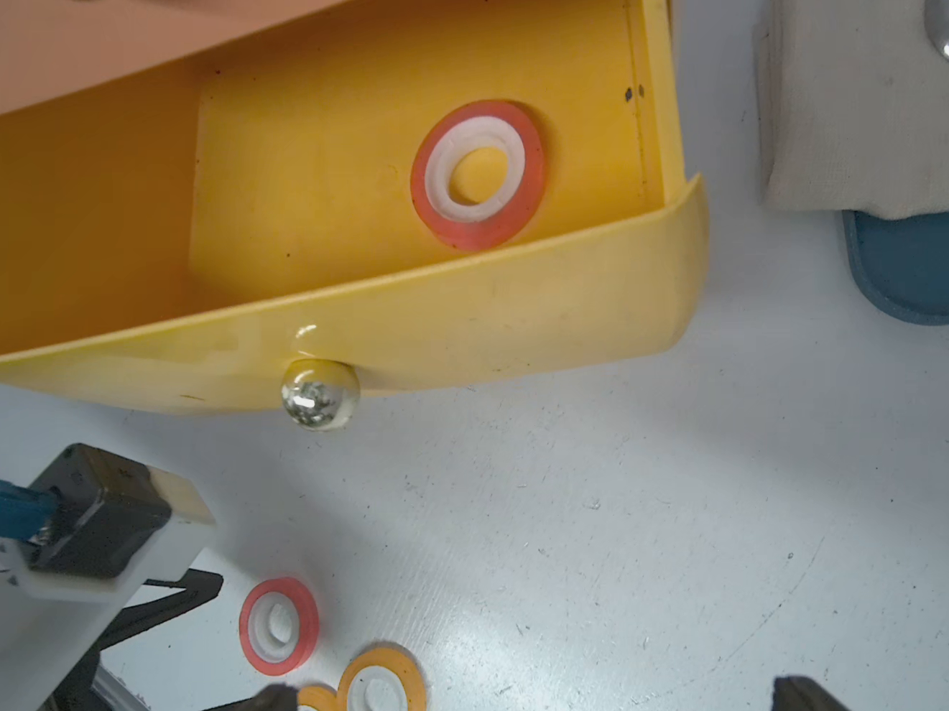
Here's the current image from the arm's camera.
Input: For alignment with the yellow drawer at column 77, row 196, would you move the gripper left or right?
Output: left
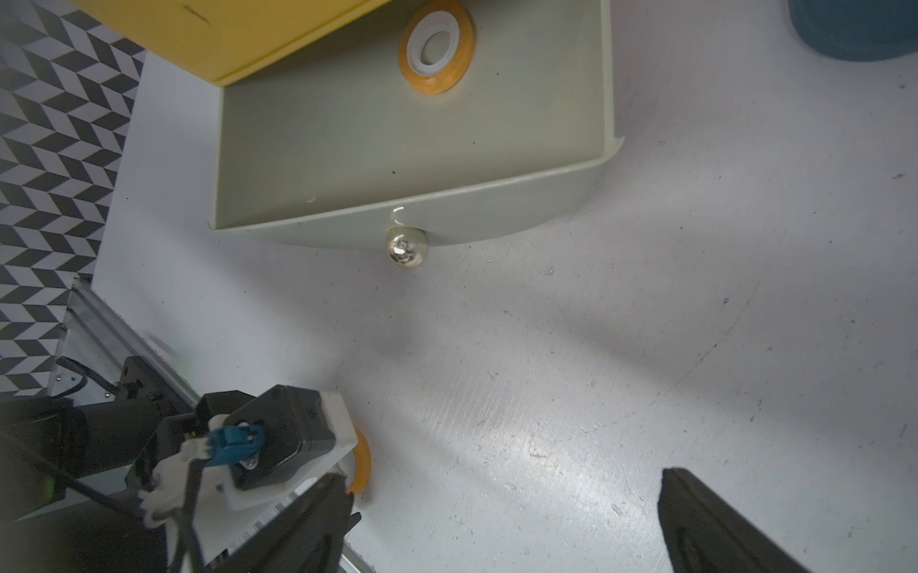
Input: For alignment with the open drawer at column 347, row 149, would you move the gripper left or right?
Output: left
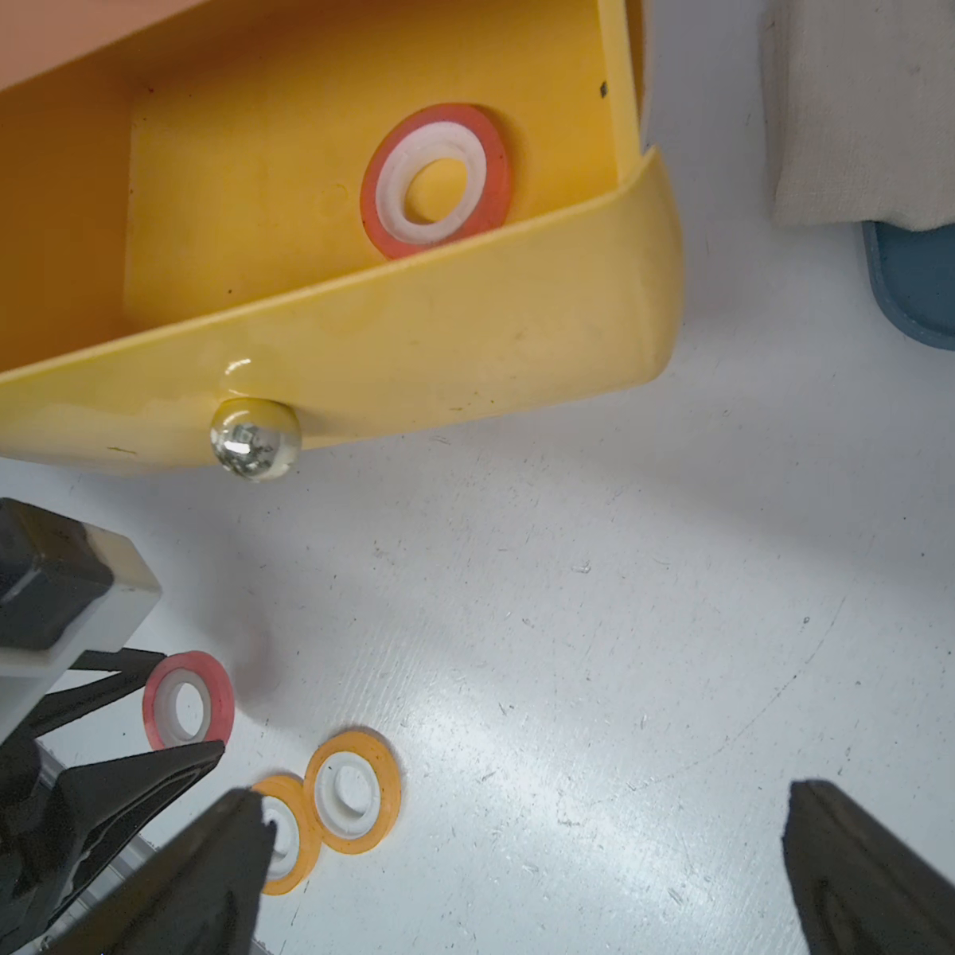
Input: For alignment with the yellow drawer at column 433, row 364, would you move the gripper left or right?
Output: left
